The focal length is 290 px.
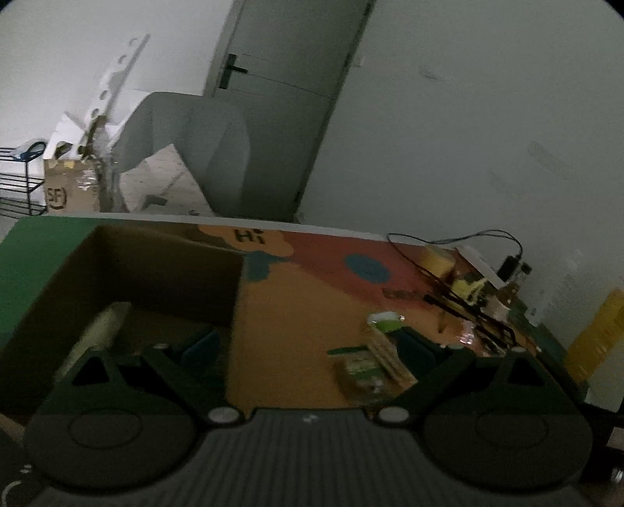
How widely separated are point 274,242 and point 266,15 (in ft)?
5.421

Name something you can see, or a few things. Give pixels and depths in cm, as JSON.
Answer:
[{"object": "pale packet", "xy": [98, 332], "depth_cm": 17.7}, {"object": "open cardboard box", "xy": [164, 273], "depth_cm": 25.2}, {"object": "grey chair", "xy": [187, 156], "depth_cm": 91.2}]

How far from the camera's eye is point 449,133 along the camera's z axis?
987mm

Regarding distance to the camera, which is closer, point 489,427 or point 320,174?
point 489,427

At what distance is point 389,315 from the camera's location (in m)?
0.381

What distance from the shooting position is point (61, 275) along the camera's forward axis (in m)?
0.161

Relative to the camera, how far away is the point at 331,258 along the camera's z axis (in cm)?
51.5

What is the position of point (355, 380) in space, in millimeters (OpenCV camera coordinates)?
(48, 123, 277)

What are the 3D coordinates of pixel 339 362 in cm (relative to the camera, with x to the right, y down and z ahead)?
(3.5, 11.7, 32.0)

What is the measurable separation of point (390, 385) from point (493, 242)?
779mm

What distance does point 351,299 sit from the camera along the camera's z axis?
1.417ft

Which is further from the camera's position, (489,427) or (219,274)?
(219,274)

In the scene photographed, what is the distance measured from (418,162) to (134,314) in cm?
120.5

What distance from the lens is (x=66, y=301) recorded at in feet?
0.564

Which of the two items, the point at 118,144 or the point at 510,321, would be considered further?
the point at 118,144

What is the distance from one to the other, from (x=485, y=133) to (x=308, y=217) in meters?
1.380

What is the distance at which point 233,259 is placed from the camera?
0.833 ft

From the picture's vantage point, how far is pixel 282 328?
1.110ft
